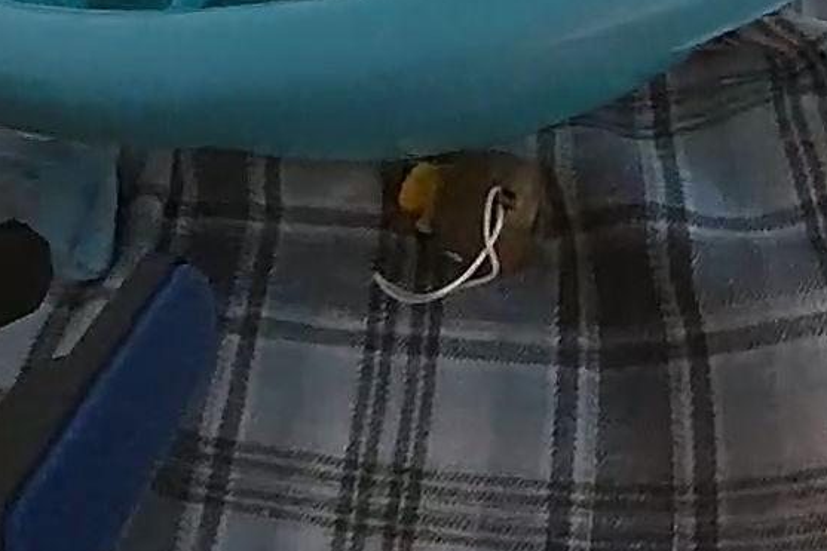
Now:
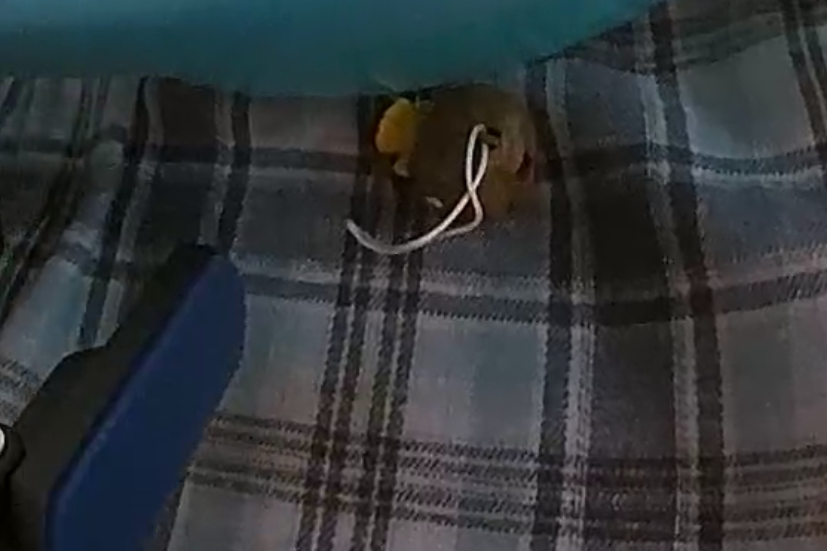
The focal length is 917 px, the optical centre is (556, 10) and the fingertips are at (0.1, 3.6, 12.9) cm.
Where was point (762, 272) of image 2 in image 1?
[750, 317]
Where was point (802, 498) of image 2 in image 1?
[788, 518]
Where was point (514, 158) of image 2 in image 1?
[527, 217]
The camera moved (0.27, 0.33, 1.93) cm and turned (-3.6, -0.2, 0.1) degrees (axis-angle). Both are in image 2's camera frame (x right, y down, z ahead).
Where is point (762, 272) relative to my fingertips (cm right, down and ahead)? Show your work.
Match in image 1: (750, 317)
Lens distortion: too large to triangulate
Estimated depth ≈ 15.8 cm
Right of the camera ≈ 3.7 cm
Down from the camera ≈ 4.7 cm
From the fingertips = (right, down, depth) - fingertips = (3.7, 4.7, 15.8) - (0.1, 3.6, 12.9) = (3.6, 1.1, 2.9) cm
Between the fingers? no
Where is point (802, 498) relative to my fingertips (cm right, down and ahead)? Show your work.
Match in image 1: (788, 518)
Lens distortion: too large to triangulate
Estimated depth ≈ 13.4 cm
Right of the camera ≈ 4.1 cm
Down from the camera ≈ 8.2 cm
From the fingertips = (right, down, depth) - fingertips = (4.1, 8.2, 13.4) - (0.1, 3.6, 12.9) = (4.0, 4.6, 0.5) cm
Between the fingers? no
